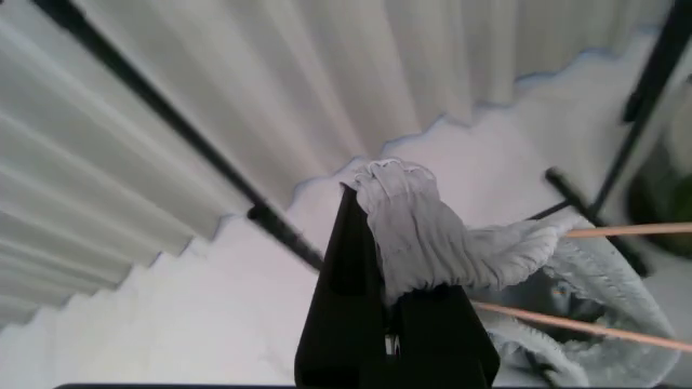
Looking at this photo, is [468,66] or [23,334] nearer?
[468,66]

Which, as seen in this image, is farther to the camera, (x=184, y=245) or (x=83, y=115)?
(x=184, y=245)

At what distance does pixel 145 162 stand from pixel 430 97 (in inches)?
42.92

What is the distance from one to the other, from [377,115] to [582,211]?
30.02 inches

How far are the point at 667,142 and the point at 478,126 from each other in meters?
0.66

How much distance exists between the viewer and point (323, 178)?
60.37 inches

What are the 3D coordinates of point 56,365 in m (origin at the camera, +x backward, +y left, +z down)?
(-1.484, 1.225, 0.724)

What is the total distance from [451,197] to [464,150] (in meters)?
0.22

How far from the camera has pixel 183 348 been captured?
1326mm

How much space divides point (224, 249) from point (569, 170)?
4.446 ft

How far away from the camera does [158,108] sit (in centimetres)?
39.1

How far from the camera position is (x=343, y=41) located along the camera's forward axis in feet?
3.61

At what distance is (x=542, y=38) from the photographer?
1268mm

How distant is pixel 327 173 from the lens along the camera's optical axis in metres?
1.52

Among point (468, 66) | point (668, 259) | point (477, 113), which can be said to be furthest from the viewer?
point (477, 113)

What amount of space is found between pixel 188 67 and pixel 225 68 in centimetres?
10.4

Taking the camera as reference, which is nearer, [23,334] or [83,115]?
[83,115]

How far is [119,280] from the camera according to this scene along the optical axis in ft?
5.22

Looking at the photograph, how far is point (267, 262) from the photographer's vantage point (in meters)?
1.40

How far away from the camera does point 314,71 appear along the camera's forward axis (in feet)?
3.68

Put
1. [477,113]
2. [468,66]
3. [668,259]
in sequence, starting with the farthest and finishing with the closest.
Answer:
[477,113] > [468,66] > [668,259]

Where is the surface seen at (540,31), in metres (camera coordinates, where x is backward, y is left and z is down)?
(-1.246, -0.701, -0.589)

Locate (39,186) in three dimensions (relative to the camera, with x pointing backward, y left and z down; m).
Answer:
(-1.111, 0.973, -0.032)
